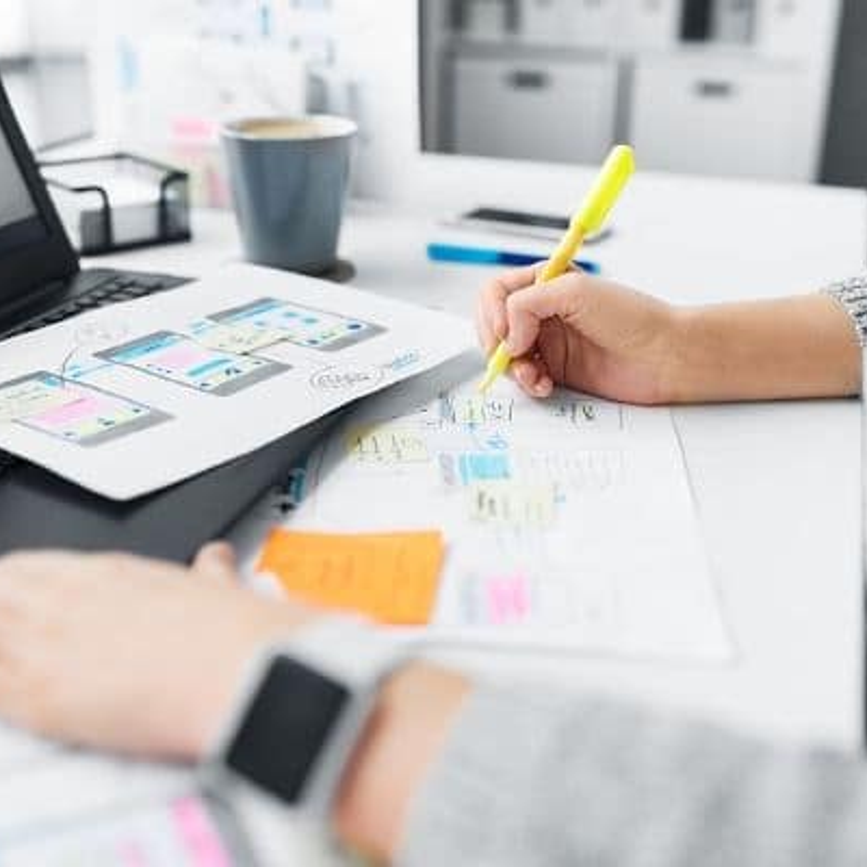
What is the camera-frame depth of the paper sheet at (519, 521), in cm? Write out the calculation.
Edge pixels: (254, 558), (719, 601)
Actual size across the view ≈ 22.4 cm
Size in pixels = √((719 − 254)² + (601 − 558)²) = 467 px
Focal length ≈ 1190 px
Distance from the camera = focal length × actual size / size in pixels = 1190 × 22.4 / 467 = 57.1 cm
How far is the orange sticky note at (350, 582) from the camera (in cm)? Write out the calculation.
Edge pixels: (255, 566), (443, 571)
Actual size across the view ≈ 8.1 cm
Size in pixels = √((443 − 255)² + (571 − 566)²) = 188 px
Distance from the camera = focal length × actual size / size in pixels = 1190 × 8.1 / 188 = 51.3 cm
